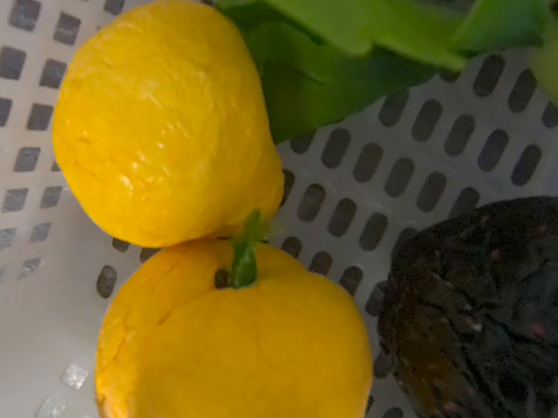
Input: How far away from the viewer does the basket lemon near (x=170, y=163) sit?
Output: 10.5 cm
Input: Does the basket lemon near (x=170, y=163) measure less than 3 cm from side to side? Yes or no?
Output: no
